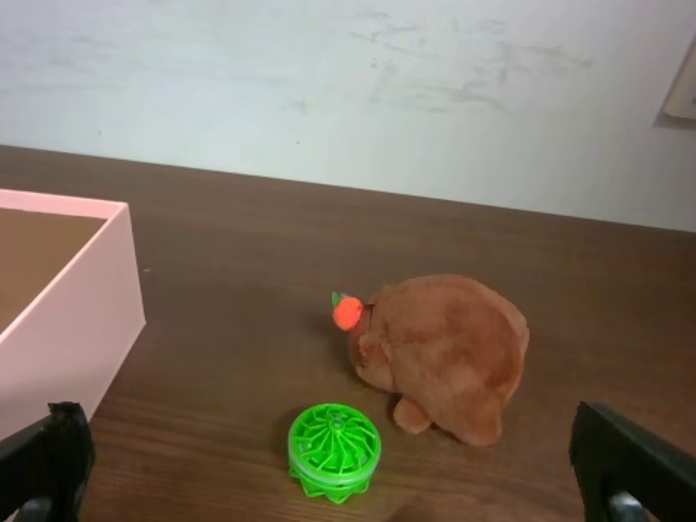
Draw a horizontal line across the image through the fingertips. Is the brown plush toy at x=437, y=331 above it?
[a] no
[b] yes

b

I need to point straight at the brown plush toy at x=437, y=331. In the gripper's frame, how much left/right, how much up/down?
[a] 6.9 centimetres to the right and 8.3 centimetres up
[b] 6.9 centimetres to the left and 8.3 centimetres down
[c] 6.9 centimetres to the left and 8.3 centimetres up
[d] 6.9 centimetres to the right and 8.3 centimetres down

d

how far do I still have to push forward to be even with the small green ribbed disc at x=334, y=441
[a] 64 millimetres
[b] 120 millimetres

b

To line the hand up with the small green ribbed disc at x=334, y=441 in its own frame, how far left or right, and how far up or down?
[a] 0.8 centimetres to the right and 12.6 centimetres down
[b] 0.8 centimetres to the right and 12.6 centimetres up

a

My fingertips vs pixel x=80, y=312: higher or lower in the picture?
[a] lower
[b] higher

a

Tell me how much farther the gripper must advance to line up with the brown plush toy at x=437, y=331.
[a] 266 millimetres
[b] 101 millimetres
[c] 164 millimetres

c

